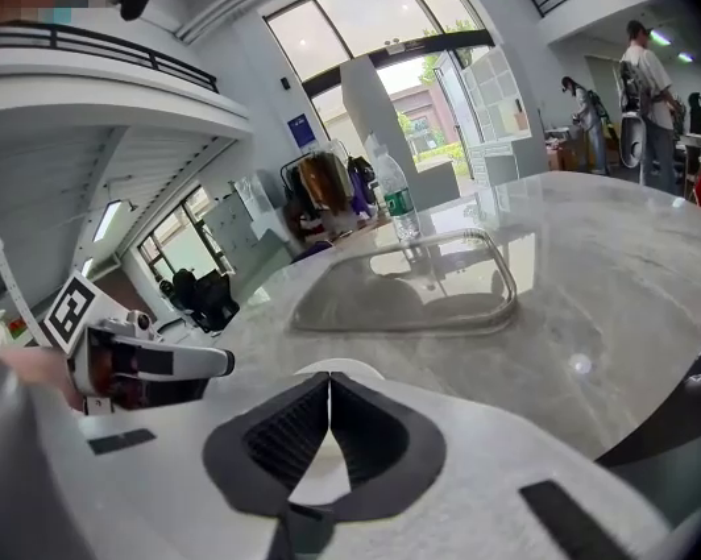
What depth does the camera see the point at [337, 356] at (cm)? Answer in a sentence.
From where the picture was taken, the point at [337, 356] is about 25.8 cm away.
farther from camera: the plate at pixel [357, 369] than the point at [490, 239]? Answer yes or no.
No
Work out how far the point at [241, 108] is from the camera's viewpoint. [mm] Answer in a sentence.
The point at [241, 108] is at a depth of 2218 mm.
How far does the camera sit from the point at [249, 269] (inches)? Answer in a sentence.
The point at [249, 269] sits 125.4 in from the camera.
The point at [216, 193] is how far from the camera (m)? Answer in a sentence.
The range from the camera to the point at [216, 193] is 2.964 m.
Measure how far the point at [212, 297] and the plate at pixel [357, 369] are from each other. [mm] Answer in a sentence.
The estimated distance from the plate at pixel [357, 369] to the point at [212, 297] is 2386 mm.
